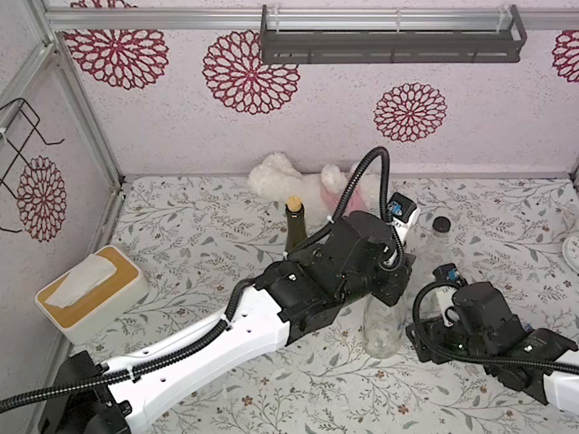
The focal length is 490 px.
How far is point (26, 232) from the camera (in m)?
0.93
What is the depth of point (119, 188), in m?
1.25
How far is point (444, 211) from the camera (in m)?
1.18
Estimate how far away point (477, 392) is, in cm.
89.1
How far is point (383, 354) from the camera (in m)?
0.93
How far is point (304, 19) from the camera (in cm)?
93.9
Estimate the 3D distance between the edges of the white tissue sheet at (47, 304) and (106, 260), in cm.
13.3
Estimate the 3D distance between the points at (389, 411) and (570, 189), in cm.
74.1
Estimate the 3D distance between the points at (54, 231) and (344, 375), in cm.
66.4
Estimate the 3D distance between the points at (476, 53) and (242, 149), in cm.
59.1
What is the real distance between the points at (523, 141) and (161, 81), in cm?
86.7
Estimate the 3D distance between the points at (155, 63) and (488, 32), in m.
0.69
